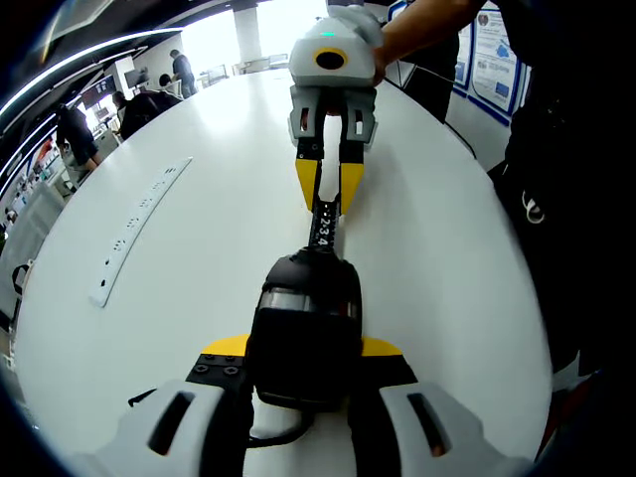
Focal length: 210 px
Prompt: closer to camera: the black tape measure case at (302, 333) or the point at (475, 216)?
Response: the black tape measure case at (302, 333)

Prompt: closer to camera: the point at (270, 140) or the point at (362, 141)?
Response: the point at (362, 141)

Prompt: closer to camera: the point at (407, 239) or the point at (363, 181)?
Response: the point at (407, 239)

Prompt: closer to camera: the point at (366, 191) or the point at (167, 332)?
Response: the point at (167, 332)

Prompt: How long would a straight line from the black tape measure case at (302, 333) to the point at (363, 181) be?
Response: 222 millimetres

Prompt: Let me check the distance from the point at (362, 141) to the point at (475, 216).
Response: 189 millimetres

